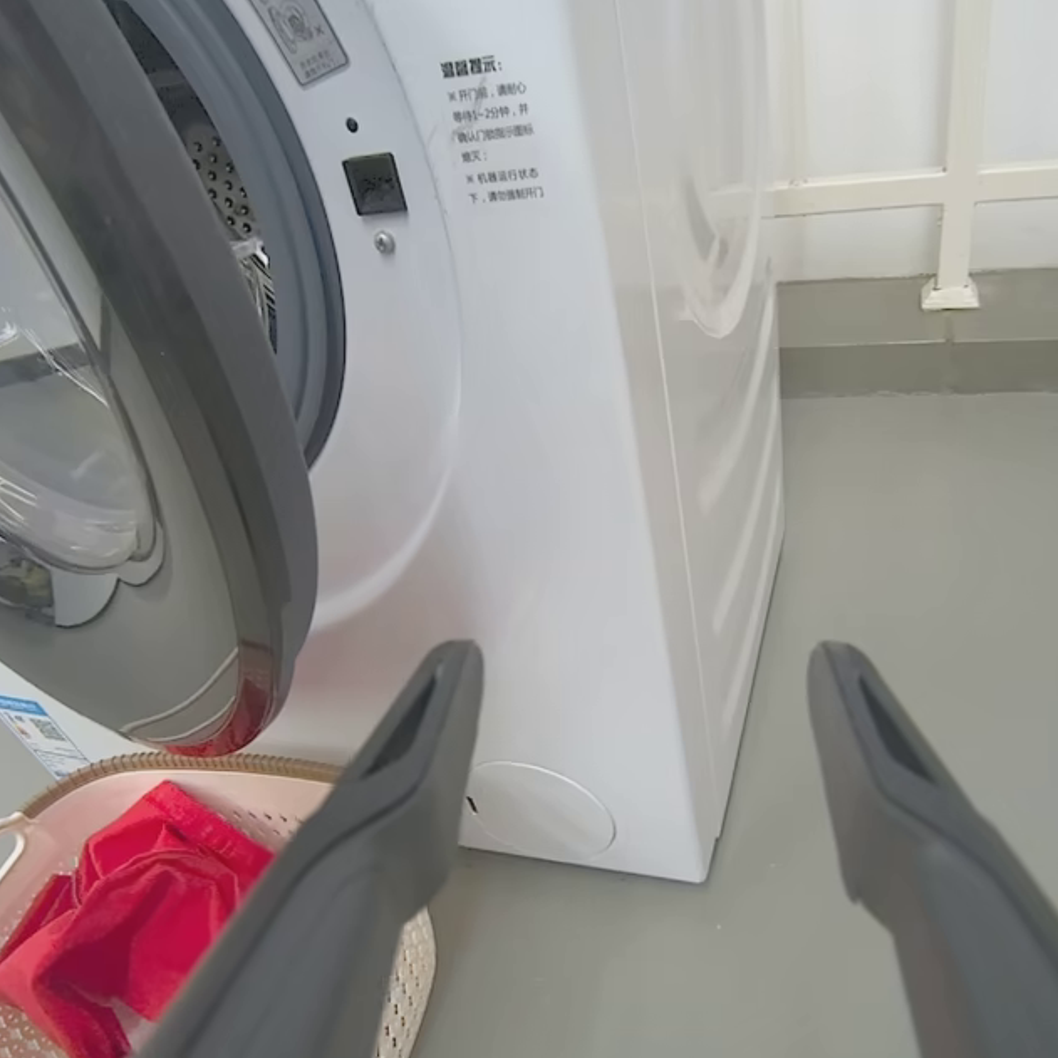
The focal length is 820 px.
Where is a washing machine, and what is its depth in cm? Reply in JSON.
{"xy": [587, 435], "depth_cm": 32.2}
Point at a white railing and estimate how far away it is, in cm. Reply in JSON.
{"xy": [969, 181], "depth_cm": 91.0}
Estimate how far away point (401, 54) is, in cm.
25.9
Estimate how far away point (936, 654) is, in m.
0.65
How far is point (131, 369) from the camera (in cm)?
21.5
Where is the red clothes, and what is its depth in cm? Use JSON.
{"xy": [126, 919], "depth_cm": 40.0}
